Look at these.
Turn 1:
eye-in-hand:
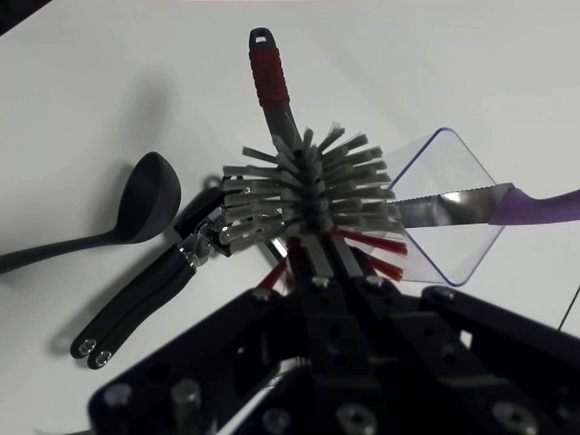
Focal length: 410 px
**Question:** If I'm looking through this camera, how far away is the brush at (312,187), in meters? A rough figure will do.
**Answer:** 0.18m

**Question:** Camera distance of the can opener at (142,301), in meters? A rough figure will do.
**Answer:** 0.38m

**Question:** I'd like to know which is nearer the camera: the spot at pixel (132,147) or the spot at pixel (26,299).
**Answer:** the spot at pixel (26,299)

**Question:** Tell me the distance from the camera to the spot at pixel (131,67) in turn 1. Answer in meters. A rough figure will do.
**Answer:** 0.42m

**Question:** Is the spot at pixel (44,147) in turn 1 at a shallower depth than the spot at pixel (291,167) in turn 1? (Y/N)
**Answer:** N

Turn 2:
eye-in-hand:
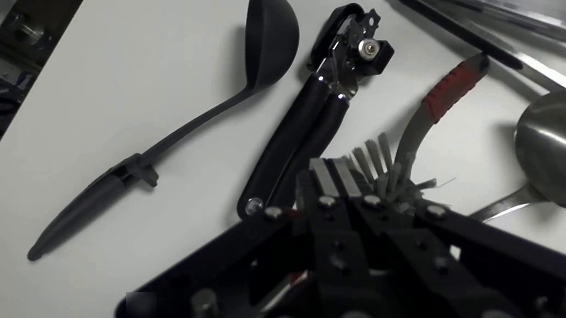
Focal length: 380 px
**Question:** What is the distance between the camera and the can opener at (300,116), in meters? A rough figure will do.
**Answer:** 0.30m

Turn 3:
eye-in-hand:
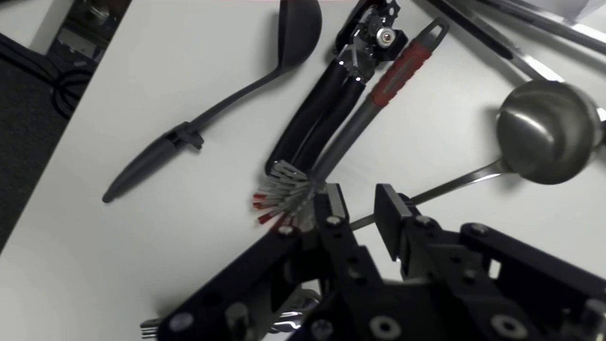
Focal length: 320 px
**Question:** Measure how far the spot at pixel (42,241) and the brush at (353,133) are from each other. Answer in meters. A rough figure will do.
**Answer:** 0.39m

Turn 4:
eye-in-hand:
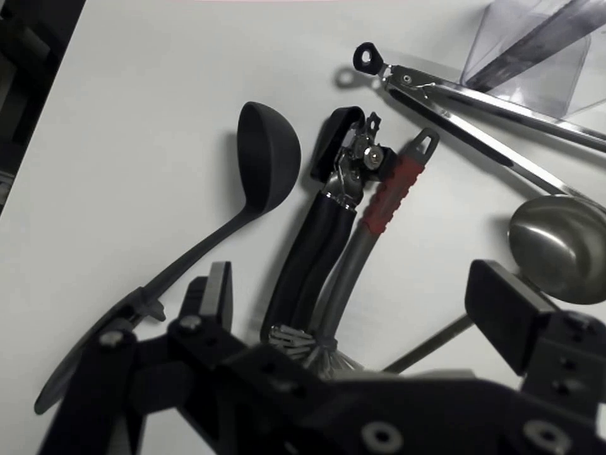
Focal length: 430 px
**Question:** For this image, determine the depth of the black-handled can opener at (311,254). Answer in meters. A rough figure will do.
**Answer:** 0.35m

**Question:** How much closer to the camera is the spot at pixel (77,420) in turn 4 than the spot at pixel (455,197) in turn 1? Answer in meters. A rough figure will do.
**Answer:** 0.32m

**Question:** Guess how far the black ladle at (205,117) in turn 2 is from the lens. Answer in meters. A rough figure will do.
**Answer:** 0.32m

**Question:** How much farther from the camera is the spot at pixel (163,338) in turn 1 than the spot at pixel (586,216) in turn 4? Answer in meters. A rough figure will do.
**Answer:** 0.06m

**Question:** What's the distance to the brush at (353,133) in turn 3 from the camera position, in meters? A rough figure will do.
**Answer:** 0.33m

